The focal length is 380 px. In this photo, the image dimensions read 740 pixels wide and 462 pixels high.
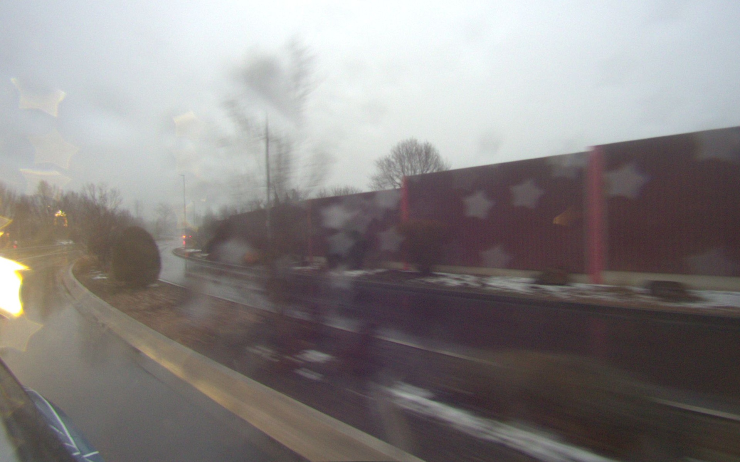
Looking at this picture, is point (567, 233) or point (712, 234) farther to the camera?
point (567, 233)

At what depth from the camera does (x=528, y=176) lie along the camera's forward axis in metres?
10.5

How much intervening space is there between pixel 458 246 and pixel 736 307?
6600 millimetres

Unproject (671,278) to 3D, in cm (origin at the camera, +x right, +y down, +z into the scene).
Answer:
(682, 105, 853)

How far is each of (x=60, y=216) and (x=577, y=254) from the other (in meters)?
55.3

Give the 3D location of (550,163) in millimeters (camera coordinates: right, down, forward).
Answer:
(4892, -1694, 10124)

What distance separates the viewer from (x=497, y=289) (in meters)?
9.15

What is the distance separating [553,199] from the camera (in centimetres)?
1013

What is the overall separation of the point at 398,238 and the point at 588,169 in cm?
519

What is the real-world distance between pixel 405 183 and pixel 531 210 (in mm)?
4522

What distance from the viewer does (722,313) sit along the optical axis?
6072mm

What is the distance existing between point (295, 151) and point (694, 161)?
863 cm

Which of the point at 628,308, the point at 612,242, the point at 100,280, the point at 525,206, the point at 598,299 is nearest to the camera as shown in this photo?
the point at 628,308

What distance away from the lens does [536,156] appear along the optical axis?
10.3m

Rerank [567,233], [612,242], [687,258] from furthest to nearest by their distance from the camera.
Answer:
1. [567,233]
2. [612,242]
3. [687,258]

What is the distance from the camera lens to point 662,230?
28.1 feet

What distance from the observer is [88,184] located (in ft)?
52.0

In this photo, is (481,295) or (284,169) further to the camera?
(481,295)

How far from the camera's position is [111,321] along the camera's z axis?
52.7 ft

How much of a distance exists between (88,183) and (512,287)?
16.7 m

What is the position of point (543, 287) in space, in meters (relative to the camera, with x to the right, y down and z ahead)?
(4.21, 1.33, 9.03)

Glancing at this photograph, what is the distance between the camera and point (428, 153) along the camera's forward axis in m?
52.1

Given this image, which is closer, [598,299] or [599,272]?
[598,299]
